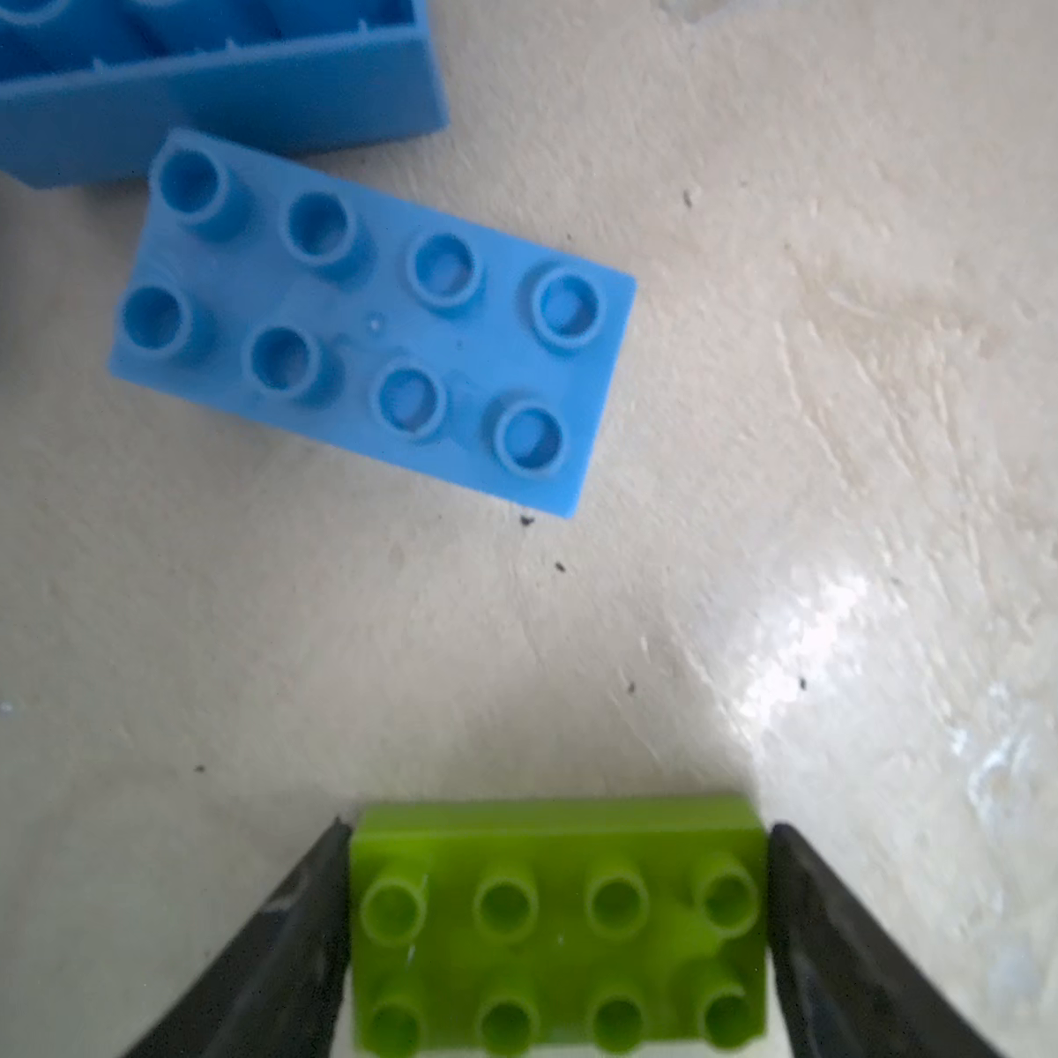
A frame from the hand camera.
Question: If a robot misplaced the blue lego seen at 324,310 onto the lime green studded plastic brick seen at 541,920's location, which direction in the image fixes it, left or right?
Answer: Left

Question: If a crop mistakenly cut the blue lego seen at 324,310 out of the photo, which half was removed, right or left?
Answer: Left

Question: Trimming the picture strip by strip from its top, does the lime green studded plastic brick seen at 541,920 survive longer than the blue lego seen at 324,310?
Answer: Yes

